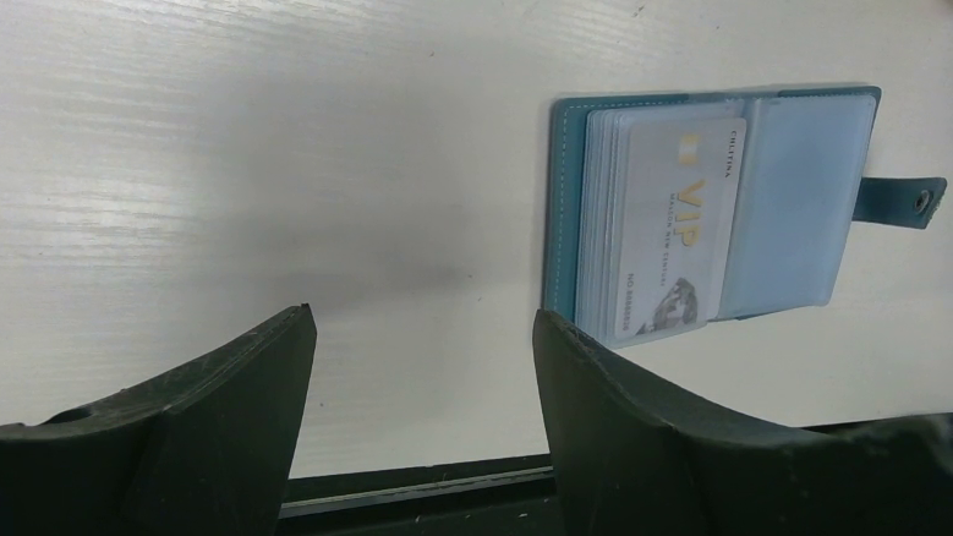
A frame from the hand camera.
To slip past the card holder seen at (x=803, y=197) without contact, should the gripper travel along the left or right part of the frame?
left
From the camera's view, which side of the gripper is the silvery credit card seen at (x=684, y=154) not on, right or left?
left
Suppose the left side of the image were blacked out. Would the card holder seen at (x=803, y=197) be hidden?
no
